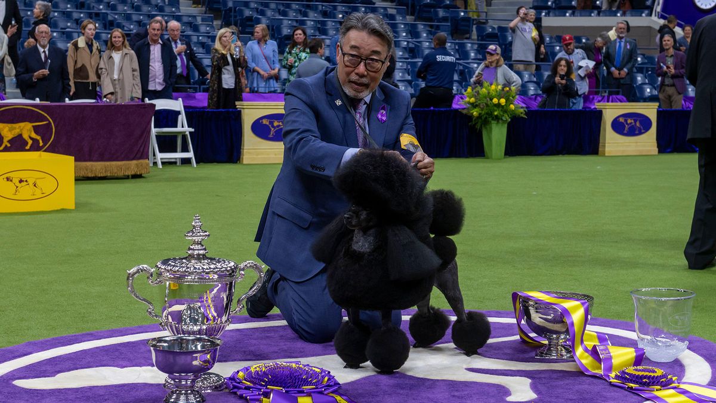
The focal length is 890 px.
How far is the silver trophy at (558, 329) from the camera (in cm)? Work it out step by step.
Endpoints: (518, 299), (593, 299)
Real size ≈ 26.3 cm
Apparent size = 593 − 518 = 75 px
Distance = focal length × real size / apparent size = 890 × 26.3 / 75 = 312.1 cm
